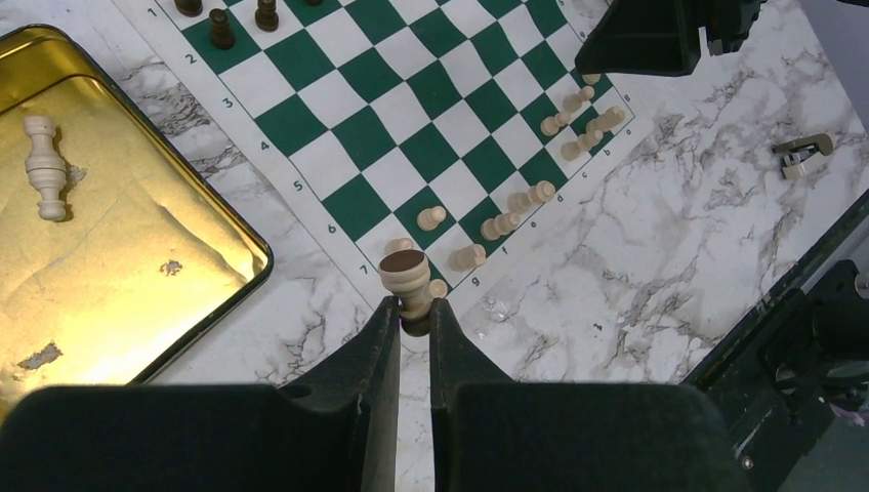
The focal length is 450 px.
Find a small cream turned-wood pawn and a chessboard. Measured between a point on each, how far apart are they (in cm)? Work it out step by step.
Small cream turned-wood pawn: at (43, 164), depth ≈ 24.4 cm
Chessboard: at (381, 103), depth ≈ 33.8 cm
Gap in the image plane ≈ 18.8 cm
Depth gap = 33.8 - 24.4 = 9.4 cm
Straight-line distance = √(gap in the image plane² + depth gap²) = √(18.8² + 9.4²) = 21.0 cm
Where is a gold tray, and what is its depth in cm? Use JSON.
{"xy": [125, 277], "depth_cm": 26.3}
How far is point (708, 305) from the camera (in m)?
0.432
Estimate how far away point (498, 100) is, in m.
0.377
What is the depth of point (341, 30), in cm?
33.6
